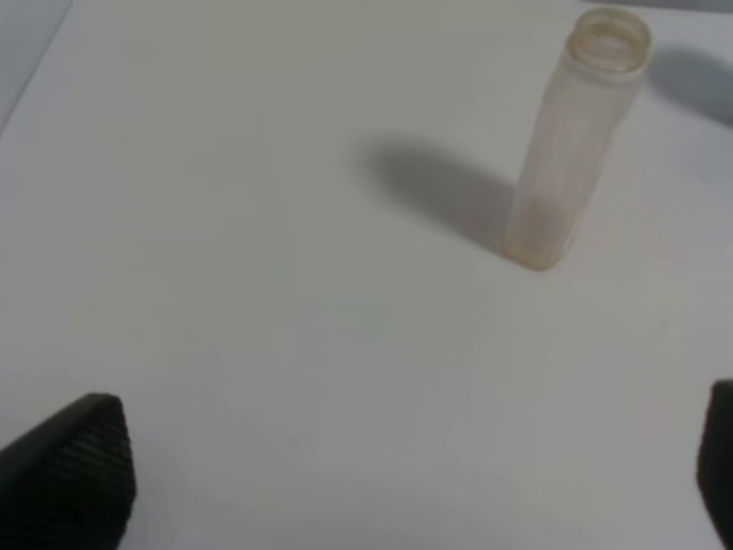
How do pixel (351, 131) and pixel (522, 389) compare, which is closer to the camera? Pixel (522, 389)
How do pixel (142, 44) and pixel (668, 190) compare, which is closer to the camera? Pixel (668, 190)
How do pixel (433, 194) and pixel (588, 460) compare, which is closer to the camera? Pixel (588, 460)
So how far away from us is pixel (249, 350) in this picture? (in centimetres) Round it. Around 38cm
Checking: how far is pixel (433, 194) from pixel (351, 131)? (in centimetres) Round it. Around 8cm
